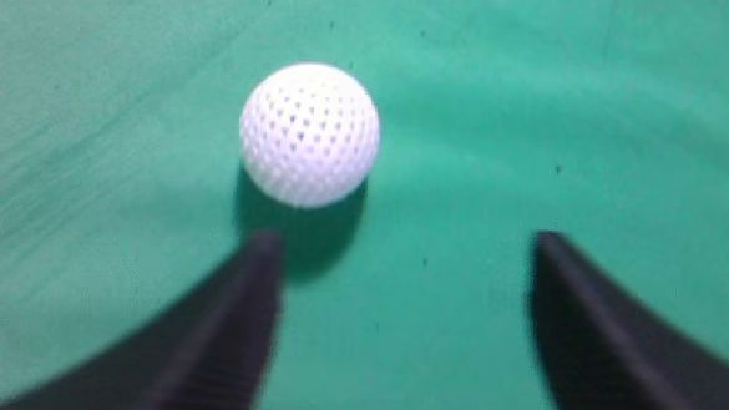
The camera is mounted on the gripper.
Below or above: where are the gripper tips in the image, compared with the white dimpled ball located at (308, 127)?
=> Below.
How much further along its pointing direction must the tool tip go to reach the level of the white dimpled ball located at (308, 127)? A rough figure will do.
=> Approx. 4 cm.
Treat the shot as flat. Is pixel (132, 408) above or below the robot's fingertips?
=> Below.
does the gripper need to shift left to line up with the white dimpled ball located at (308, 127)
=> Yes
